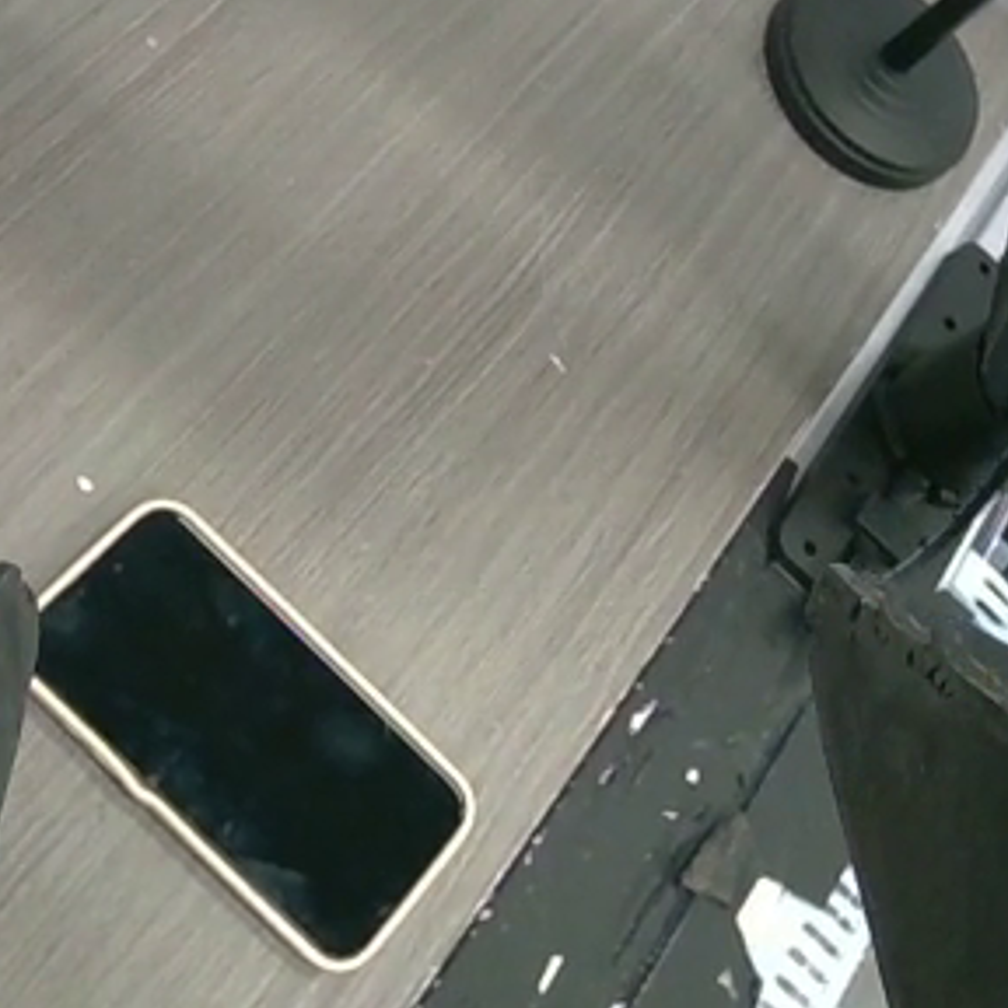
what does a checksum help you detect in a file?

It helps detect whether the file's data has been corrupted or changed.

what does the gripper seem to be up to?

Probably reaching for a phone.

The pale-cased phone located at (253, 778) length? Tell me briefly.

The maximum extent of the pale-cased phone located at (253, 778) is roughly 152mm.

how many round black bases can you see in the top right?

There is one round black base.

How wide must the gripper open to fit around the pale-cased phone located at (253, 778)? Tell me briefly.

The pale-cased phone located at (253, 778) is approximately 75mm in width.

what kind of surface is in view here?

It's a grey-brown tabletop with a wood-grain look.

